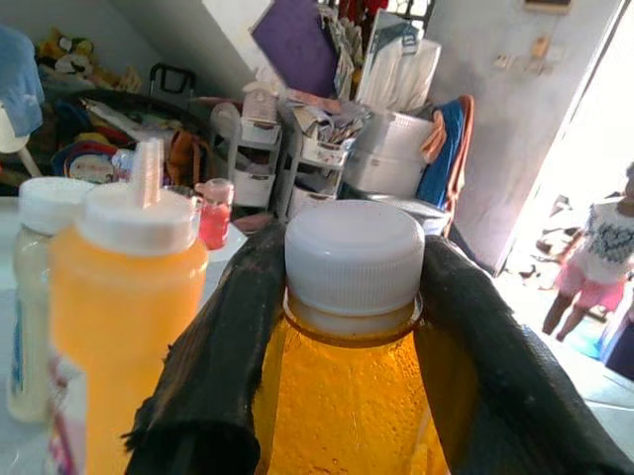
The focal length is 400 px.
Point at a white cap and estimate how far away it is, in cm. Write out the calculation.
Position in the image: (135, 218)
Opposite edges: (84, 236), (170, 192)
Apparent size = sqrt((170 - 84)**2 + (236 - 192)**2) = 97 px
Physical size ~ 3.1 cm
Distance = focal length * physical size / apparent size = 400 * 3.1 / 97 = 12.8 cm
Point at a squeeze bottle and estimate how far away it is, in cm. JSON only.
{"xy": [50, 200], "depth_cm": 18.7}
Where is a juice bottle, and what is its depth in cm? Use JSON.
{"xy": [129, 267], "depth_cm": 12.8}
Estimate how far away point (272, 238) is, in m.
0.090
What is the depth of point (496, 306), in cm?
6.6
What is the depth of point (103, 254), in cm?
12.9
